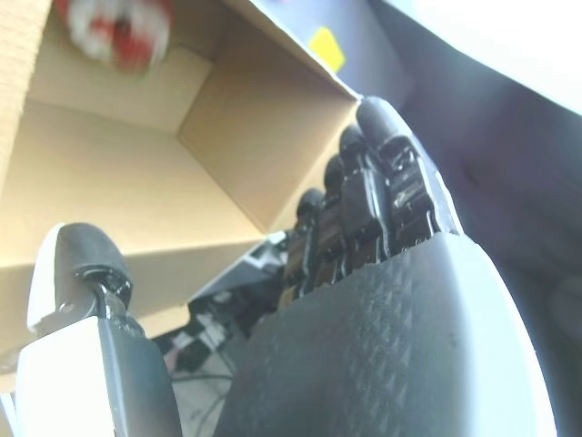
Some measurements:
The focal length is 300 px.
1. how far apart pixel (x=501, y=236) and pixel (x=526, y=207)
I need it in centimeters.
9.4 centimeters
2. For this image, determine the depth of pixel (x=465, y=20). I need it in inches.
11.1 inches
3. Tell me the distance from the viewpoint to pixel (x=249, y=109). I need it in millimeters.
283 millimeters
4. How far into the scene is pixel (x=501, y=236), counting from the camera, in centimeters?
72.3 centimeters
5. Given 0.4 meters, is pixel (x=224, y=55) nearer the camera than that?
yes
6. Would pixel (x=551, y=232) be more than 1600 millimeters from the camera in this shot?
no
